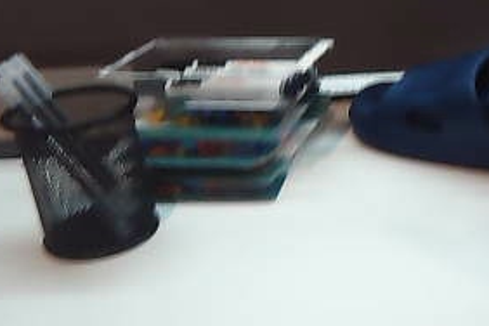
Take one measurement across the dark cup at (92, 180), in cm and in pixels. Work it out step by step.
Real size ≈ 12.4 cm
Edge pixels: (60, 90), (118, 252)
Apparent size = √((118 − 60)² + (252 − 90)²) = 172 px
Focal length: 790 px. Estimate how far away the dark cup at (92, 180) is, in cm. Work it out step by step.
Depth = focal length × real size / apparent size = 790 × 12.4 / 172 = 57.0 cm
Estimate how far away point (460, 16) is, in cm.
74.7
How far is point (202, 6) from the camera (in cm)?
76.6
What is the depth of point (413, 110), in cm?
63.8
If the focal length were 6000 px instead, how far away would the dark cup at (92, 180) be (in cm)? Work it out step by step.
Depth = focal length × real size / apparent size = 6000 × 12.4 / 172 = 432.6 cm
